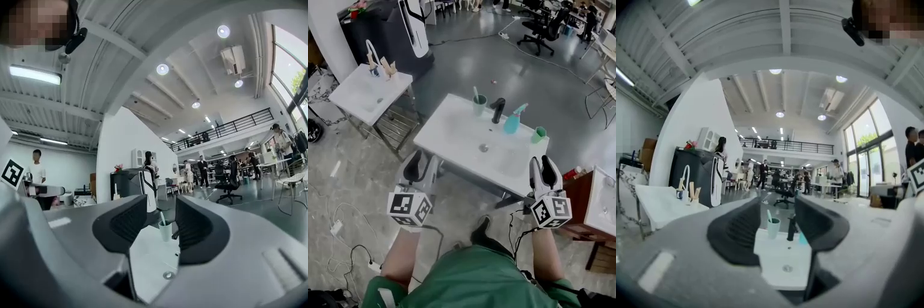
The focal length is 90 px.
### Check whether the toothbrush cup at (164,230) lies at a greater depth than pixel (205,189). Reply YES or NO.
NO

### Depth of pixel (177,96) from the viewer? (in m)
The depth is 5.34 meters.

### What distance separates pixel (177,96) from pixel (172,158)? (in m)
Approximately 4.24 meters.

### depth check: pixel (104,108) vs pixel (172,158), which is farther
Pixel (172,158), I'd say.

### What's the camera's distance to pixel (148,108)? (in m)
Its depth is about 5.99 meters.

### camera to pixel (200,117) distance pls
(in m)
5.59 meters.

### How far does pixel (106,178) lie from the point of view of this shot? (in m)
It's 1.61 meters away.

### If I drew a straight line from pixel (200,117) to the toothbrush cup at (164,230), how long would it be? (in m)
Close to 6.76 meters.

